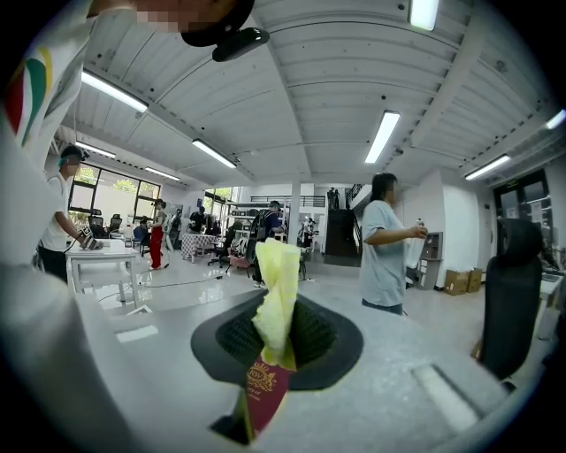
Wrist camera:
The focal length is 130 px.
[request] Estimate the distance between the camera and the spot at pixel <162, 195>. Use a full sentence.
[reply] The camera sees the spot at pixel <162, 195> at a depth of 4.07 m.
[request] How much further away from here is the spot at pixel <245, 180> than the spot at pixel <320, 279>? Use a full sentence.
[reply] Depth-wise, the spot at pixel <245, 180> exceeds the spot at pixel <320, 279> by 1.35 m.
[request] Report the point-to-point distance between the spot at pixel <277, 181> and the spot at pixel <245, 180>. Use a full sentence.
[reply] Measured point to point, the spot at pixel <277, 181> and the spot at pixel <245, 180> are 1.15 m apart.
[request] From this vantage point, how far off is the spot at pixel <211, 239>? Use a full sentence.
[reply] The scene depth at the spot at pixel <211, 239> is 3.71 m.
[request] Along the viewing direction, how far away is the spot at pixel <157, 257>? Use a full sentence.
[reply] The camera's distance to the spot at pixel <157, 257> comes out to 2.24 m.
